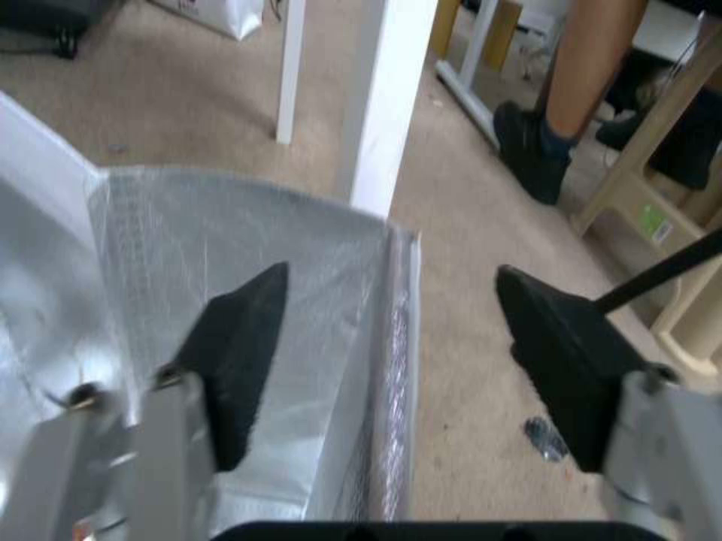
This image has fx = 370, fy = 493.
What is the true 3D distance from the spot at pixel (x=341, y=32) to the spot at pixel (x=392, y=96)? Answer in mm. Just about 1407 mm.
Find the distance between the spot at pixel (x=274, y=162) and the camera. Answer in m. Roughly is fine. I'd say 0.70 m.
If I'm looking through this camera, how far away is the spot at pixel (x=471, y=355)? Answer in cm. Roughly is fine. Roughly 52 cm from the viewpoint.
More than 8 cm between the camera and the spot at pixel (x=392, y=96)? yes
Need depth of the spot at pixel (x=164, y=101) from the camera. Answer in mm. Maybe 750 mm.
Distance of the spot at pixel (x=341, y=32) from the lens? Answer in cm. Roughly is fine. 143 cm.
